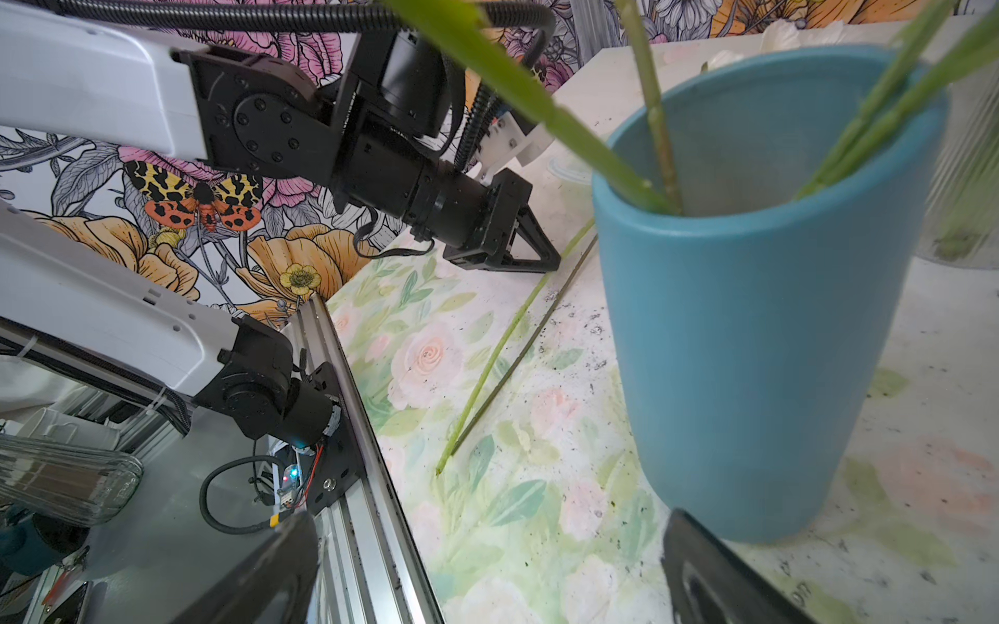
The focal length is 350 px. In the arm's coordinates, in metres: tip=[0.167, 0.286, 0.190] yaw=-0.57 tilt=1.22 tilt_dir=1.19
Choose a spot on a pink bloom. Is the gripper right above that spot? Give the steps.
Pink bloom: at (584, 505)
Going straight down, the gripper lands at: (618, 595)
Offset right in the picture ~ -0.013 m
Offset up in the picture ~ 0.051 m
Picture right, in the arm's axes = (cos(yaw), sin(yaw)) = (cos(-0.57), sin(-0.57)) = (0.842, -0.540)
Picture up, in the arm's axes = (-sin(yaw), cos(yaw)) = (0.540, 0.842)
Move = offset right * picture right + offset up * picture up = -0.013 * (0.842, -0.540) + 0.051 * (0.540, 0.842) = (0.017, 0.050) m
Goal = tip + move = (0.167, 0.286) + (0.017, 0.050) = (0.184, 0.336) m
Distance to move = sqrt(0.017**2 + 0.050**2) = 0.053 m
Lined up (within 0.02 m)? 0.053 >= 0.02, so no
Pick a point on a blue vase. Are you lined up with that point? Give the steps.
Blue vase: at (754, 291)
Going straight down, the gripper lands at: (618, 595)
Offset right in the picture ~ 0.077 m
Offset up in the picture ~ 0.034 m
Picture right, in the arm's axes = (cos(yaw), sin(yaw)) = (cos(-0.57), sin(-0.57)) = (0.842, -0.540)
Picture up, in the arm's axes = (-sin(yaw), cos(yaw)) = (0.540, 0.842)
Move = offset right * picture right + offset up * picture up = 0.077 * (0.842, -0.540) + 0.034 * (0.540, 0.842) = (0.083, -0.013) m
Goal = tip + move = (0.167, 0.286) + (0.083, -0.013) = (0.250, 0.273) m
Distance to move = sqrt(0.083**2 + (-0.013)**2) = 0.084 m
Lined up (within 0.02 m)? 0.084 >= 0.02, so no
